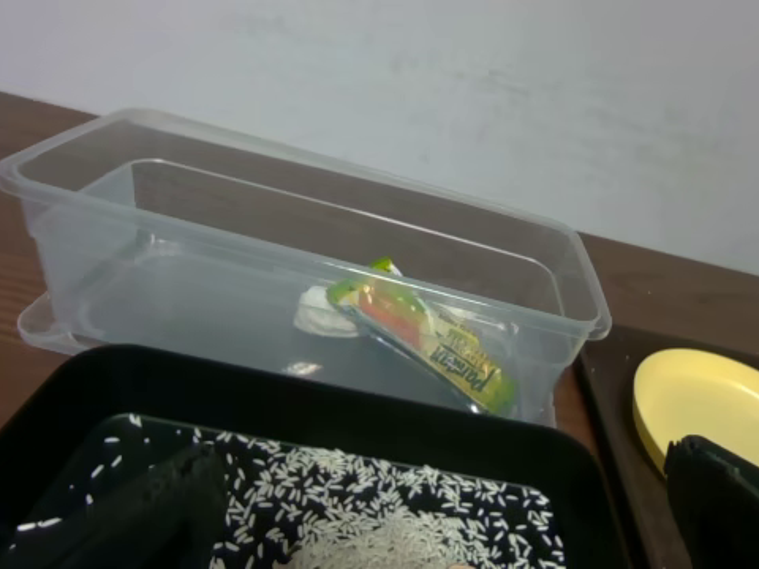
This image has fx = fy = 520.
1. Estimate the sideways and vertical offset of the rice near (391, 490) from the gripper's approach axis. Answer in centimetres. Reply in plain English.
The sideways and vertical offset from the gripper's axis to the rice near (391, 490) is 2.6 centimeters to the left and 14.3 centimeters down.
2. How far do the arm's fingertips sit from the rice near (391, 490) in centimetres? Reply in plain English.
The distance from the fingertips to the rice near (391, 490) is 19.0 centimeters.
